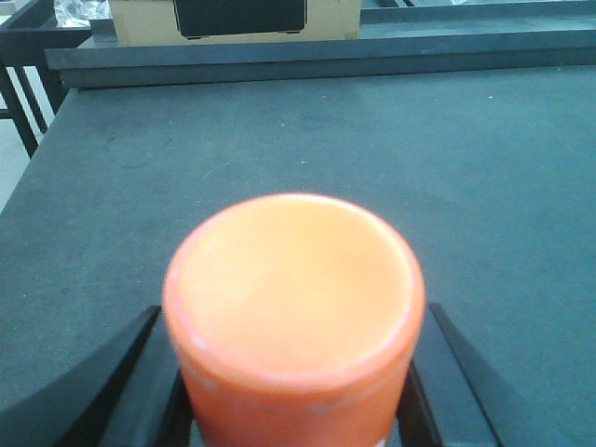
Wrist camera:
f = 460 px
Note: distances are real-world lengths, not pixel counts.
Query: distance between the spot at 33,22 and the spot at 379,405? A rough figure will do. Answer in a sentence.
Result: The actual distance between the spot at 33,22 and the spot at 379,405 is close to 1489 mm.
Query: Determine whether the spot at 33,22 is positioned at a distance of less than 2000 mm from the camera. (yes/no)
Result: yes
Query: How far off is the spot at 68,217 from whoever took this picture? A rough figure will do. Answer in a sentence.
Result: The image puts the spot at 68,217 at a depth of 615 mm.
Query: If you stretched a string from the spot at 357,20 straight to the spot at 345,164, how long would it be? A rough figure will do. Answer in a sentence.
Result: The spot at 345,164 lies at a distance from the spot at 357,20 of about 351 mm.
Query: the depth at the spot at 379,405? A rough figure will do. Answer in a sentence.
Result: The distance between the lens and the spot at 379,405 is 84 mm.
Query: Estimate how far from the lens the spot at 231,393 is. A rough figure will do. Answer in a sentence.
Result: The image puts the spot at 231,393 at a depth of 78 mm.
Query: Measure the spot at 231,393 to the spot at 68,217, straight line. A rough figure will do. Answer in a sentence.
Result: As the crow flies, the spot at 231,393 to the spot at 68,217 is 608 mm.
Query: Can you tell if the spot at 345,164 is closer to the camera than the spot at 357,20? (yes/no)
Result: yes
